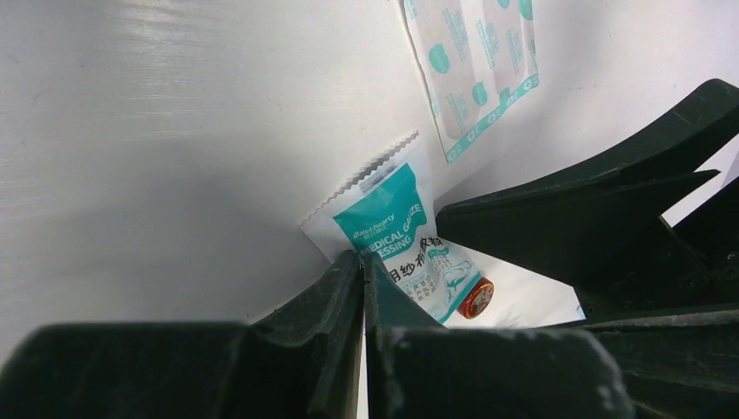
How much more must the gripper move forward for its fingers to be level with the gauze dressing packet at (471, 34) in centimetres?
roughly 6.4 centimeters
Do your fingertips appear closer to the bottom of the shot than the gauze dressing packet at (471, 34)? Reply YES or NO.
YES
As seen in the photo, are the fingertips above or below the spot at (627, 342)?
above
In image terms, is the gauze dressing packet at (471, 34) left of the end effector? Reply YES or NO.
NO
